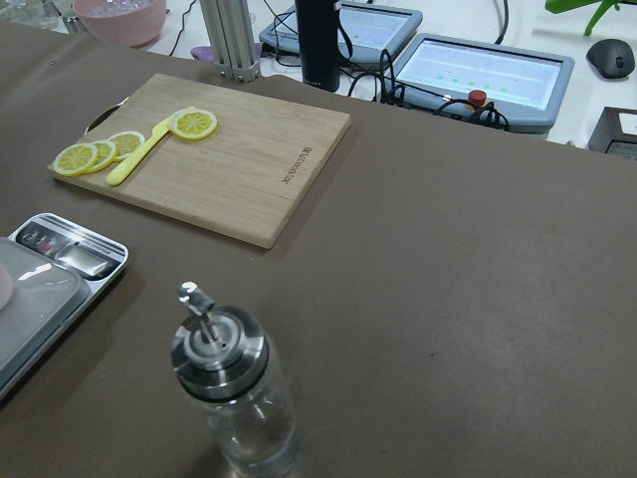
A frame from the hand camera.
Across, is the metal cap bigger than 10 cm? nope
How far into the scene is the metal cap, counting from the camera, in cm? about 24.3 cm
